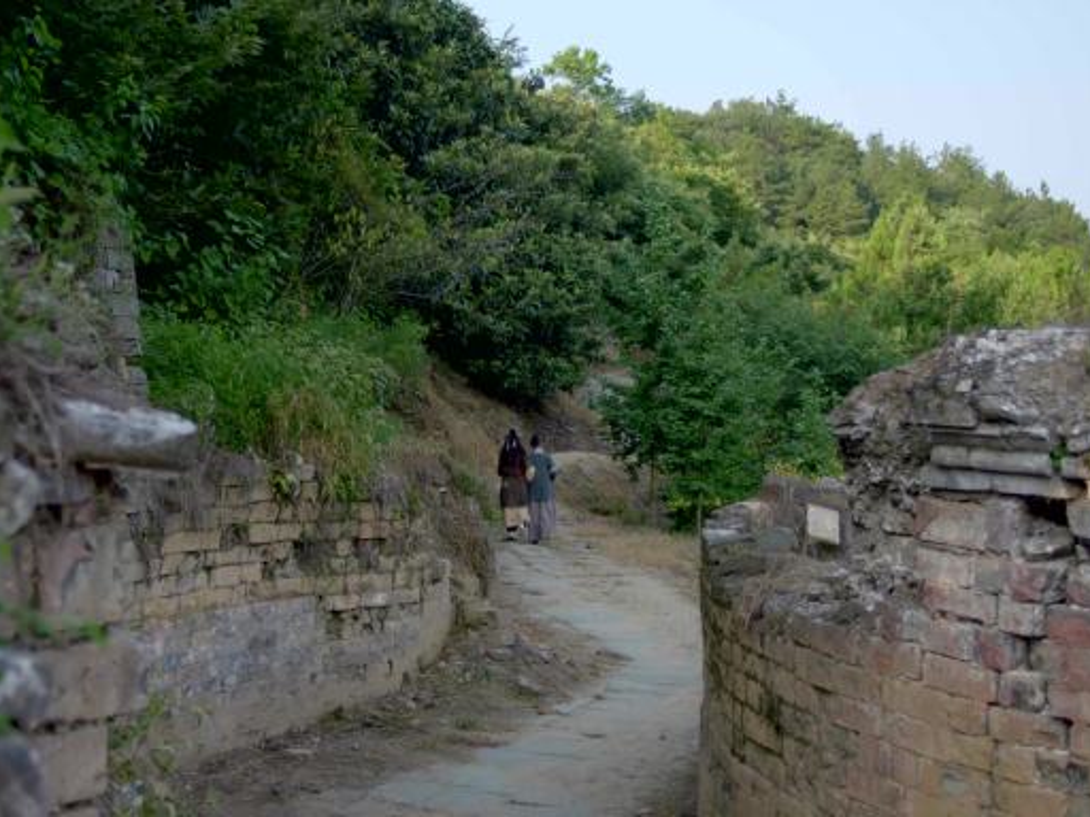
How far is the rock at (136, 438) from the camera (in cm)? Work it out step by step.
Edges: (58, 428), (198, 444)
Physical size ≈ 30.8 cm
Size in the image = √((198 − 58)² + (444 − 428)²) = 141 px
Focal length ≈ 1530 px
Depth = focal length × physical size ÷ size in the image = 1530 × 30.8 ÷ 141 = 334.2 cm
